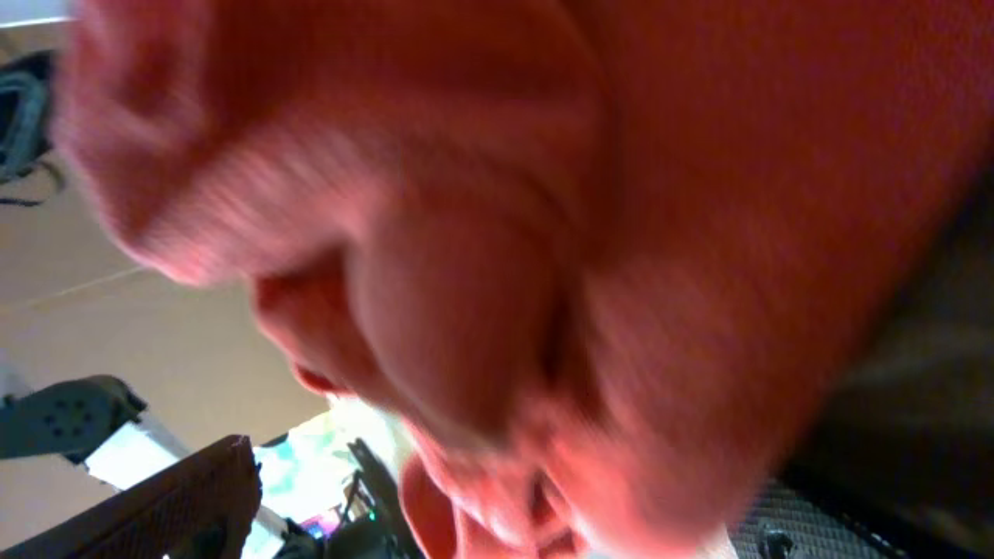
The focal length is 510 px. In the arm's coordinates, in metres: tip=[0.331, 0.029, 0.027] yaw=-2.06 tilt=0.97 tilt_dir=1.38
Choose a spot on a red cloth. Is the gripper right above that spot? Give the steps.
Red cloth: at (575, 211)
Going straight down, the gripper lands at: (630, 373)
Gap right in the picture ≈ 0.001 m
Gap up in the picture ≈ 0.049 m
Picture right, in the arm's axes = (cos(yaw), sin(yaw)) = (cos(-2.06), sin(-2.06)) = (-0.470, -0.883)
Picture up, in the arm's axes = (-sin(yaw), cos(yaw)) = (0.883, -0.470)
Move = gap right × picture right + gap up × picture up = 0.001 × (-0.470, -0.883) + 0.049 × (0.883, -0.470) = (0.043, -0.024) m
New position = tip + move = (0.331, 0.029) + (0.043, -0.024) = (0.374, 0.005) m
Length of the move = √(0.043² + (-0.024)²) = 0.049 m
Lined up (within 0.02 m)? 0.049 ≥ 0.02, so no
